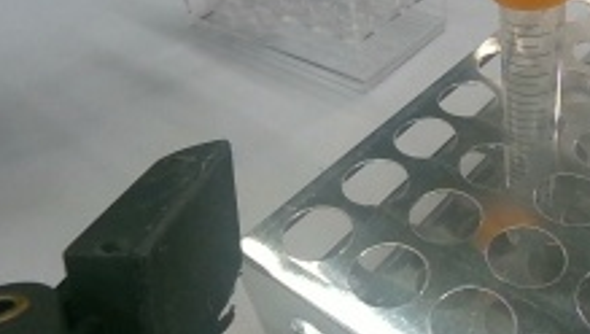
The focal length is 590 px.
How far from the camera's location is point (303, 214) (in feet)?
0.528

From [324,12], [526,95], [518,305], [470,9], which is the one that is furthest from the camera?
[470,9]

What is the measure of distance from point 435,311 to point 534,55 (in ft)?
0.229

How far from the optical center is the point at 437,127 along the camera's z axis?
17.8 centimetres

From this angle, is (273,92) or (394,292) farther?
(273,92)

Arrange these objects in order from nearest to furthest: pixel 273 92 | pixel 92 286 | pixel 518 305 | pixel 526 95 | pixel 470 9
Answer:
pixel 92 286 → pixel 518 305 → pixel 526 95 → pixel 273 92 → pixel 470 9

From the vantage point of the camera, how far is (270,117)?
0.321m

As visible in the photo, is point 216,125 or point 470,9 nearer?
point 216,125

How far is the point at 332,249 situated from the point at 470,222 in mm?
36

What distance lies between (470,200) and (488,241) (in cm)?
1.5

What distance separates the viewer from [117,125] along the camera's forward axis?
13.41 inches

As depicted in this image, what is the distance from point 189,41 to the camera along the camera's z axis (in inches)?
15.59

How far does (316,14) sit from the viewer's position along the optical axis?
12.59 inches

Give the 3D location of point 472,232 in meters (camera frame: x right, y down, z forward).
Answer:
(0.045, 0.017, 0.144)

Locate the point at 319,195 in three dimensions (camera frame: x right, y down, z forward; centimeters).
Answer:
(0.7, 0.8, 16.5)

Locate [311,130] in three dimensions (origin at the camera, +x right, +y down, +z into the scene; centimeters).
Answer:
(1.0, -1.9, 30.7)

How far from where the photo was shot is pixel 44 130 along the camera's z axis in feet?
1.142

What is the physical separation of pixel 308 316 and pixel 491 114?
0.084 metres

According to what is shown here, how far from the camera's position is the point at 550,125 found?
0.533ft

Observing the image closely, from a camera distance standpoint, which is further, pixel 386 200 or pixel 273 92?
pixel 273 92

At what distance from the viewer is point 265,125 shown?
1.037 feet

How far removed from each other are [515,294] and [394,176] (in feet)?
0.170
